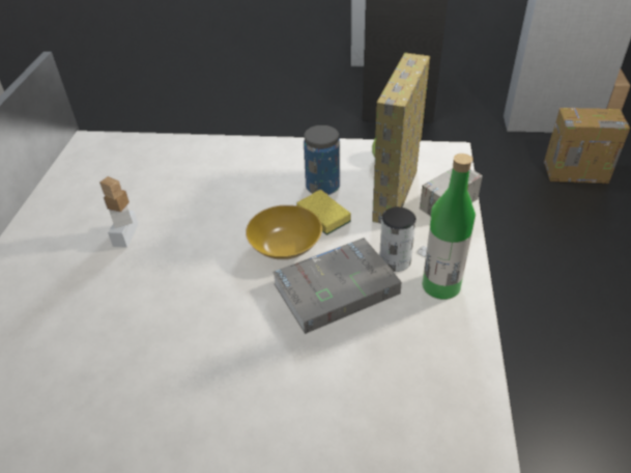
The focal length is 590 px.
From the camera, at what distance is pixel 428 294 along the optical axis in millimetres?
1131

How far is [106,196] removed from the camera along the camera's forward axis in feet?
3.947

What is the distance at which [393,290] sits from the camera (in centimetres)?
111.7

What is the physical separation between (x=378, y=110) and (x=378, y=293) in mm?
342

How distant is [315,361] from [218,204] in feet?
1.615

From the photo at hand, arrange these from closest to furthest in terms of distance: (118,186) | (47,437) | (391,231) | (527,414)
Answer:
(47,437) → (391,231) → (118,186) → (527,414)

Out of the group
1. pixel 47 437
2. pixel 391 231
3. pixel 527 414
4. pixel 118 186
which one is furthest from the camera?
pixel 527 414

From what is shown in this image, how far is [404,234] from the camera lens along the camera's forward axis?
3.632ft

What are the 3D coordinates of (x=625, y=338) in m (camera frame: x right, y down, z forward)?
(0.940, 0.310, 1.785)

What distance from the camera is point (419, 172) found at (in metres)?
1.418

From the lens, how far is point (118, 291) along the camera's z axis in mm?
1163

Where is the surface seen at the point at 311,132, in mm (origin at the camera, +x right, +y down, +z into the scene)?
(-9, -231, 1298)

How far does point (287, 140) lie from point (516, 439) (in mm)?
996

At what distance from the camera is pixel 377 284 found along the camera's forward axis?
3.635 feet

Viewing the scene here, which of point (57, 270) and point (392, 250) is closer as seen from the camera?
point (392, 250)

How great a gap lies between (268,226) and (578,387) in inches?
40.86

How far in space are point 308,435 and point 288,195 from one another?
1.990ft

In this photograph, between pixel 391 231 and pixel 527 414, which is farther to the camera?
pixel 527 414

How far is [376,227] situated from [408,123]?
9.51 inches

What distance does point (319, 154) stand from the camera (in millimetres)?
1277

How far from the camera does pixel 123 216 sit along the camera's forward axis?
122.9cm

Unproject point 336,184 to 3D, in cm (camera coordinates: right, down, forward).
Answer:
(4.8, -12.1, 135.0)
